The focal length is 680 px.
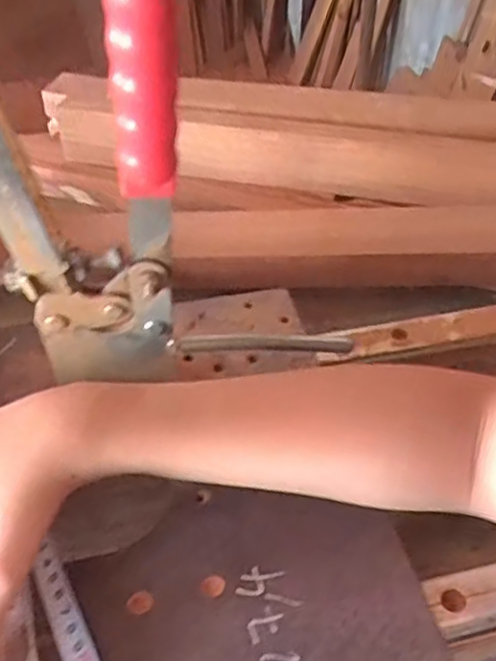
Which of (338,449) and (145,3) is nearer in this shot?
(145,3)

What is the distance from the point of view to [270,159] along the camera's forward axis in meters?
0.66

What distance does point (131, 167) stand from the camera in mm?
305

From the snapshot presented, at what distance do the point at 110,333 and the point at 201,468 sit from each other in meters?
0.10

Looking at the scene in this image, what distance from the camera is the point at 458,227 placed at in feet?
1.79

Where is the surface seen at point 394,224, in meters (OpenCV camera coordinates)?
(0.119, -0.084, 0.556)

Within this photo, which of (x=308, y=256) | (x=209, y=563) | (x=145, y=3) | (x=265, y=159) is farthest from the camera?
(x=265, y=159)

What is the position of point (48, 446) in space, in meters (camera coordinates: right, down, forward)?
(-0.088, 0.052, 0.302)

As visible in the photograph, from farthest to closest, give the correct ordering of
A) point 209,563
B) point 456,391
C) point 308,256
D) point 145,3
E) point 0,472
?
point 308,256
point 456,391
point 209,563
point 0,472
point 145,3

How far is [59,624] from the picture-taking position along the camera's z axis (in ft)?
1.02

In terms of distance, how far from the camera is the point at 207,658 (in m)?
0.30

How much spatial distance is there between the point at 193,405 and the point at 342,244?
261 mm

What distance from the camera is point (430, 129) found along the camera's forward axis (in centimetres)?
65.4

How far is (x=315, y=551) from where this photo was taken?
1.105 ft

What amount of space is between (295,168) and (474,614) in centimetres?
44.3

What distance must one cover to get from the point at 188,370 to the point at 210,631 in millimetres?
181

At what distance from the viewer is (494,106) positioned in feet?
2.11

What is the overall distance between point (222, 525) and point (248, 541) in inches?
0.69

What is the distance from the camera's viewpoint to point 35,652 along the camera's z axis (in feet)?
0.97

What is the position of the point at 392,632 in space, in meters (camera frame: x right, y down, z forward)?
(0.068, 0.143, 0.305)

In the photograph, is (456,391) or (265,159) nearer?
(456,391)

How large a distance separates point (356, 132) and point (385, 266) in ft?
0.54
